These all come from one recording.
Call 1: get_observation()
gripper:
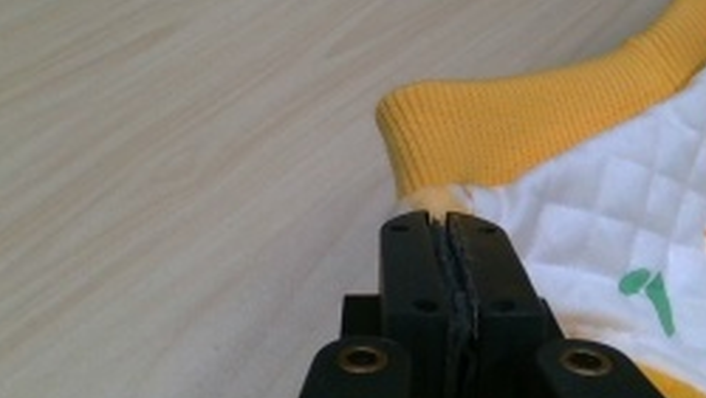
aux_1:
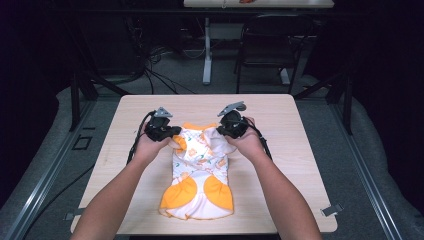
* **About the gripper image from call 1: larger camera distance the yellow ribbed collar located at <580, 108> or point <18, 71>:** Point <18, 71>
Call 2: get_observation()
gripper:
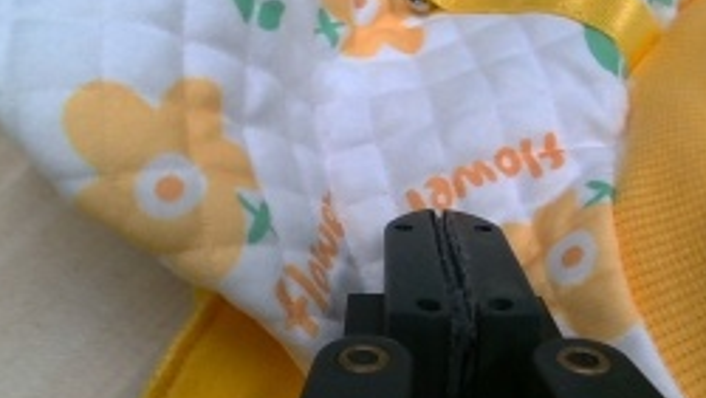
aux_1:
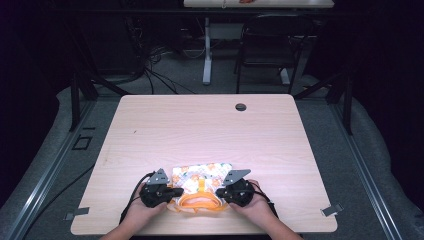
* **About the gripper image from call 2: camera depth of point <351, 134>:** 11 cm
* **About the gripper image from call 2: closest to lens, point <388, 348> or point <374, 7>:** Point <388, 348>
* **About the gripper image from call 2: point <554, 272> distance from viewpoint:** 9 cm
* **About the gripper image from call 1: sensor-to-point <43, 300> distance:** 20 cm
